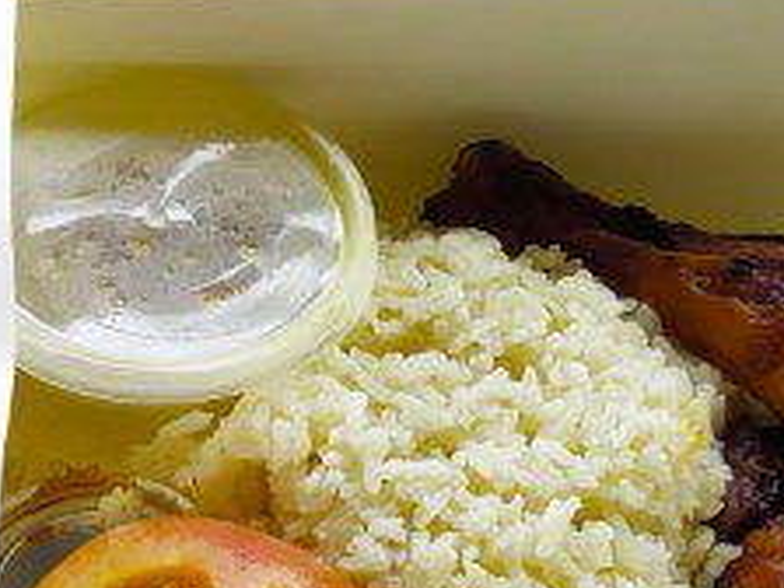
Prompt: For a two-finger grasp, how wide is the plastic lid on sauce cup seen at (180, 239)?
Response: 54 mm.

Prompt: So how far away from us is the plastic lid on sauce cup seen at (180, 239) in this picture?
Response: 380 mm.

